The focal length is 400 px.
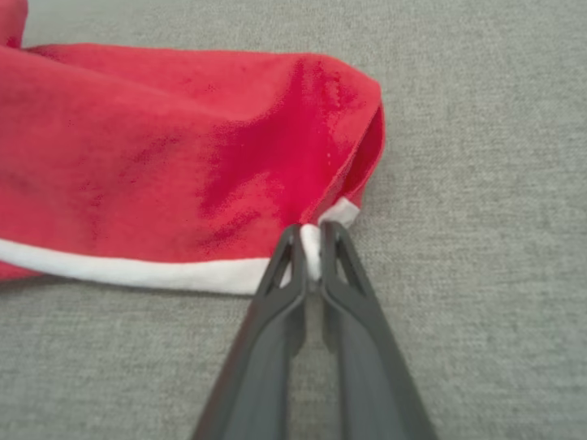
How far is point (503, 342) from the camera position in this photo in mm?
89

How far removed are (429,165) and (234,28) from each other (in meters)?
0.13

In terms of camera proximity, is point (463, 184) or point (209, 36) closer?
point (463, 184)

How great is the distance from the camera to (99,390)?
10.2 centimetres

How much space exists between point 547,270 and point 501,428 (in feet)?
0.12

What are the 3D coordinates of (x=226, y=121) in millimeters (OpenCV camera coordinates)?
(-18, -27, 108)

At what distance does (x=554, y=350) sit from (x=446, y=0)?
0.15 metres

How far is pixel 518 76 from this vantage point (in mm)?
135

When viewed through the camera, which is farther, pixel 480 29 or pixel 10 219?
pixel 480 29

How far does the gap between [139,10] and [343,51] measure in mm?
148

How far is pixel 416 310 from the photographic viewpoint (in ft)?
0.32

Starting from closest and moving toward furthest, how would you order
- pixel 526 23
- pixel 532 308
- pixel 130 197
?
pixel 532 308, pixel 130 197, pixel 526 23

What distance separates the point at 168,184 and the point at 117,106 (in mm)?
25

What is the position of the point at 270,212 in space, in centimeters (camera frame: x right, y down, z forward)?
(-0.6, -0.2, 11.0)

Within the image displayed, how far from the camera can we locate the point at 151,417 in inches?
3.77

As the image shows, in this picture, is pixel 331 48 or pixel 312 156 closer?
pixel 312 156

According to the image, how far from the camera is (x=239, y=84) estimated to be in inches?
4.86

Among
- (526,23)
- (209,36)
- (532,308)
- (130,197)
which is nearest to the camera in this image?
(532,308)

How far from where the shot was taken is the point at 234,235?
112 millimetres

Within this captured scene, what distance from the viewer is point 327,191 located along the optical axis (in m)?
0.11

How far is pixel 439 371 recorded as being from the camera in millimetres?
88

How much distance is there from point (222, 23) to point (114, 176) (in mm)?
126

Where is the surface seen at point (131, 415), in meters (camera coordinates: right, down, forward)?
(-0.038, 0.046, 0.097)
